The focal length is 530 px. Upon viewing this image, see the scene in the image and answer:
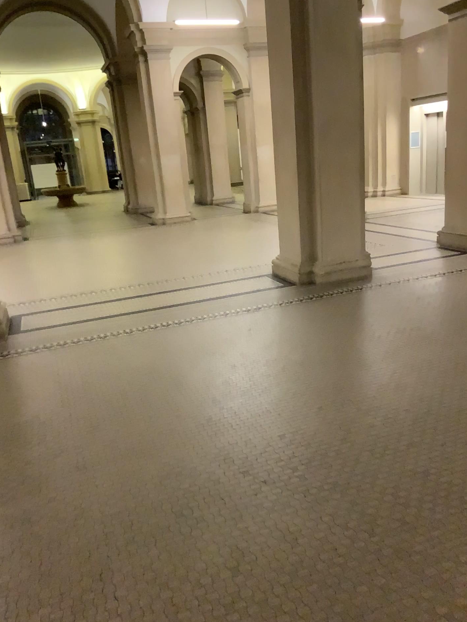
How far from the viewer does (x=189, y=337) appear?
470cm

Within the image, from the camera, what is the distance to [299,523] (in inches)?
90.3

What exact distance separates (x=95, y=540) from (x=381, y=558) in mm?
1190

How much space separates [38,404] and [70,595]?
6.23 feet

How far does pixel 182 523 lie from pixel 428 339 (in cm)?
264

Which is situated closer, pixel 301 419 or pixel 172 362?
pixel 301 419

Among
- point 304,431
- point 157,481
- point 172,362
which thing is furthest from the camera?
point 172,362

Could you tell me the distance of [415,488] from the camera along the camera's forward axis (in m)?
2.45

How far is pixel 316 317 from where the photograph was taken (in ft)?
16.2

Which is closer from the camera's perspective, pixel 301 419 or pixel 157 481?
pixel 157 481

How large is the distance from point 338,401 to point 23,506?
189 cm

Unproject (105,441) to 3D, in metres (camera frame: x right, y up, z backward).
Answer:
(-0.75, -0.77, -3.11)

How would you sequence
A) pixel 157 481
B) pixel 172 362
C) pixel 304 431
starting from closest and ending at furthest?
1. pixel 157 481
2. pixel 304 431
3. pixel 172 362

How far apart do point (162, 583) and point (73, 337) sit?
3.20 m

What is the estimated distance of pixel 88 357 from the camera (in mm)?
4471

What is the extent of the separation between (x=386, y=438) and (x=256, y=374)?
1.17 meters

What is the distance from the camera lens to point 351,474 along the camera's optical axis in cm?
261

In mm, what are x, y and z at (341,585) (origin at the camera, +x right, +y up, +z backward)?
(396, -1008, -1948)

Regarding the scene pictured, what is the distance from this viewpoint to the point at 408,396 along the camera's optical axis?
331 centimetres

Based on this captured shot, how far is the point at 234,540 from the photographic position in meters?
2.22

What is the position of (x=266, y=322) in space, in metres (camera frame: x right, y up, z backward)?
(0.31, -0.11, -4.91)

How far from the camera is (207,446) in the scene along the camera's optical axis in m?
2.97
